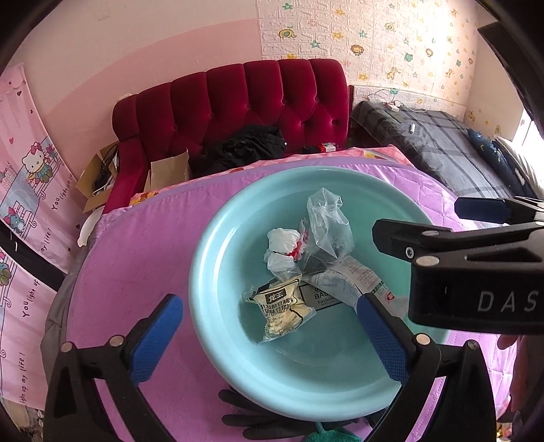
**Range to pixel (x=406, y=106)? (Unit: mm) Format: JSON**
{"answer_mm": 1042}

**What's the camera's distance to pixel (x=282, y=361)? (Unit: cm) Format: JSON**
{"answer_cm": 20.1}

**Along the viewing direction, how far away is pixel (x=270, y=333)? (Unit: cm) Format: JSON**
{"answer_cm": 20.3}

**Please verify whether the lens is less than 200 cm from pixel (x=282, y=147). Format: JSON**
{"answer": true}

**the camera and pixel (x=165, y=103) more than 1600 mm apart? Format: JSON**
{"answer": false}

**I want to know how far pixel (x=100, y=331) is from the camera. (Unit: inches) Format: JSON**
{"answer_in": 8.8}

